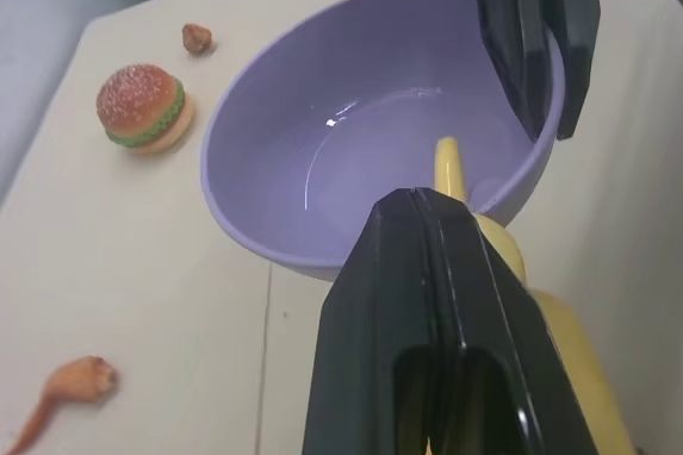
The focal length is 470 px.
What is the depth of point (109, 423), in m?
0.31
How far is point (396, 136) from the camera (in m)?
0.20
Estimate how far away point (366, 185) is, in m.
0.20
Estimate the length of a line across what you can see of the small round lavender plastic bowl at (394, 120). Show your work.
Real span ≈ 12.4 cm
Edges: (202, 182), (563, 67)
Span in the image = √((563 - 202)² + (182 - 67)²) = 379 px
